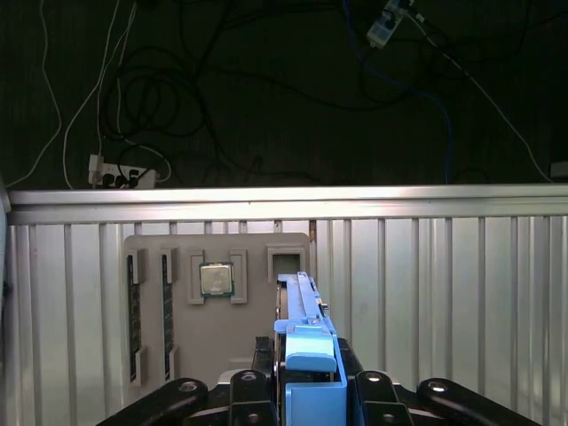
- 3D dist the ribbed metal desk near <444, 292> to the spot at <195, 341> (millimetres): 294
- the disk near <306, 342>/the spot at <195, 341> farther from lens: spot at <195, 341>
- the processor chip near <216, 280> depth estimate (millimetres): 382
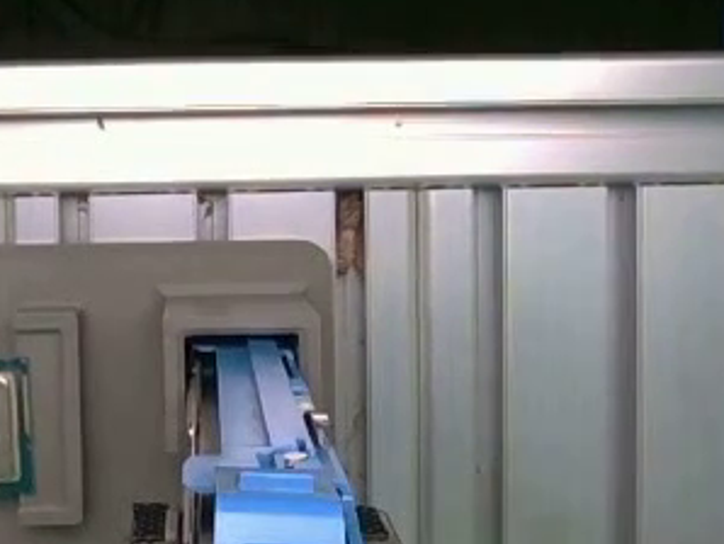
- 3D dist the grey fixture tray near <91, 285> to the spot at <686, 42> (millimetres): 1062
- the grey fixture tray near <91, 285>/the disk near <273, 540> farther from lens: grey fixture tray
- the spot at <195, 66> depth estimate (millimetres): 269
